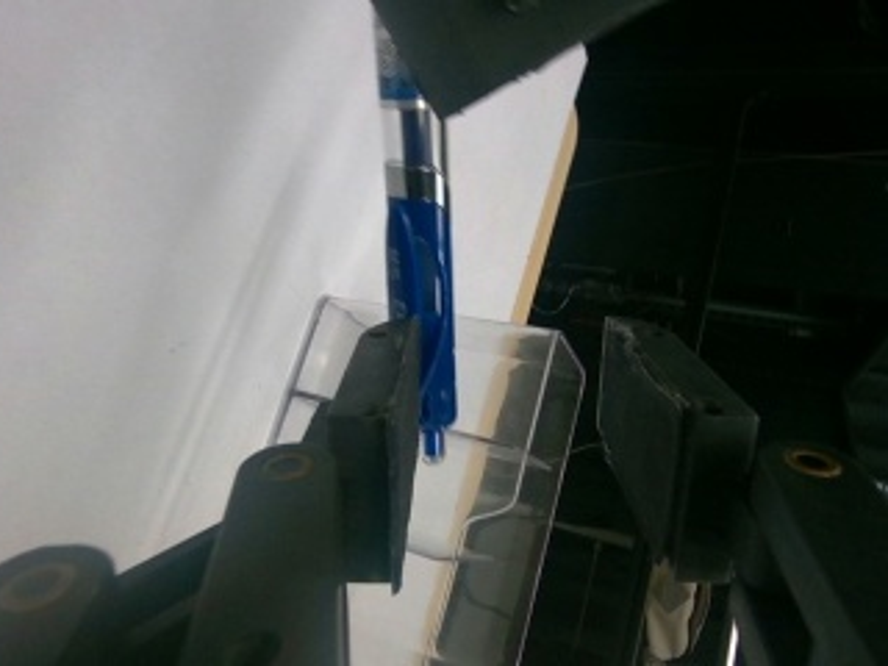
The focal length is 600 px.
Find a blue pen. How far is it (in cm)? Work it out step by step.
Pixel: (414, 131)
Opposite edges: (385, 243), (449, 240)
Apparent span = √((449 − 385)² + (243 − 240)²) = 64 px
Actual span ≈ 1.2 cm
Distance from the camera = focal length × actual span ÷ apparent span = 600 × 1.2 ÷ 64 = 11.2 cm
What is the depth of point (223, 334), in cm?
20.5
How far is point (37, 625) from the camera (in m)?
0.05
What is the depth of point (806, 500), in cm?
6.8
